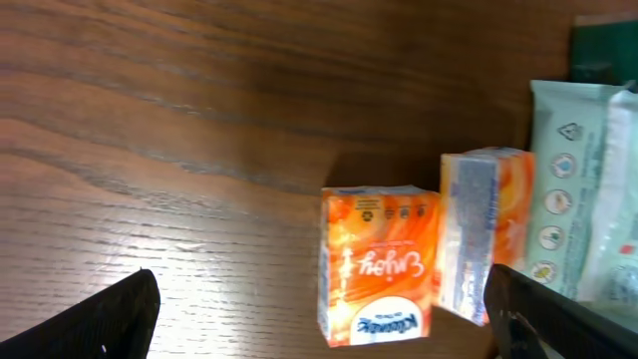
The distance from the camera to the spot at [108, 161] comes out to 15 cm.
The camera sees the spot at [281, 228] at a depth of 17 cm.
In camera coordinates, the spot at [137, 29] has a depth of 14 cm.
The distance from the camera to the spot at [112, 154] is 15 cm.
The spot at [132, 142] sits 15 cm from the camera.
